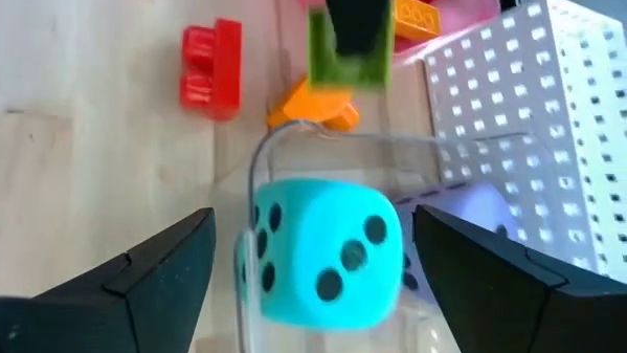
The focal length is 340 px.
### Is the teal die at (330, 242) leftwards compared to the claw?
no

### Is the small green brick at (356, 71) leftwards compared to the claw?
no

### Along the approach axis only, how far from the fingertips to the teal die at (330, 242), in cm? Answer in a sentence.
The teal die at (330, 242) lies ahead of the gripper tips, along the gripper axis, by 6.4 centimetres.

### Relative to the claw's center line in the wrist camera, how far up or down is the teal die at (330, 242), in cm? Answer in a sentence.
Aligning the fingers with the teal die at (330, 242), as seen in the wrist camera, takes a vertical move of 4.7 centimetres down.

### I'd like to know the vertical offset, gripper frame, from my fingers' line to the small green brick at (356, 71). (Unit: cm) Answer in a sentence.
The up/down move of the end effector in its own frame that lines it up with the small green brick at (356, 71) is 4.4 centimetres up.

